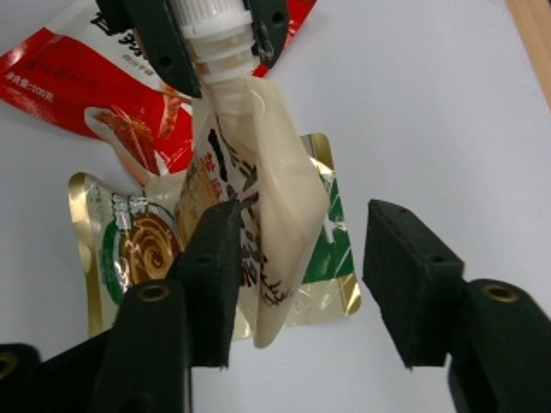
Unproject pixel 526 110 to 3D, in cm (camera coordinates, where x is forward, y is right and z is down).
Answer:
(35.9, 24.1, -9.2)

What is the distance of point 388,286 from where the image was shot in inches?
3.32

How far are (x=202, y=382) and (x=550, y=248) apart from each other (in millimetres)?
305

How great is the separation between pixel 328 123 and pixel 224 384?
213 millimetres

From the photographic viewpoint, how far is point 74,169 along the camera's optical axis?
0.854 feet

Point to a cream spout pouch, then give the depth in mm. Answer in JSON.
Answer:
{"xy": [271, 214], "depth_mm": 71}

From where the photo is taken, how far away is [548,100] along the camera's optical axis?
39.4cm

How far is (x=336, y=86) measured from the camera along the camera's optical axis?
324mm

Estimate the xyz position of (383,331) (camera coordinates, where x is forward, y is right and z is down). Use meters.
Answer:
(0.273, 0.078, 0.091)

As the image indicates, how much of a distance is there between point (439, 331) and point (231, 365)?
200mm

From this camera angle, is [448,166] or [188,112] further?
[448,166]

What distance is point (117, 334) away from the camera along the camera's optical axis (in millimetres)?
57

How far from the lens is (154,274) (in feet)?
0.75

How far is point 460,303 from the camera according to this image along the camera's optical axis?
70mm

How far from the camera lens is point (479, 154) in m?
0.33

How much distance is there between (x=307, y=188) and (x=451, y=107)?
0.33 m

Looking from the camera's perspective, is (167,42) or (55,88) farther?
(55,88)

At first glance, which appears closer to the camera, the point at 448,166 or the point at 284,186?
the point at 284,186
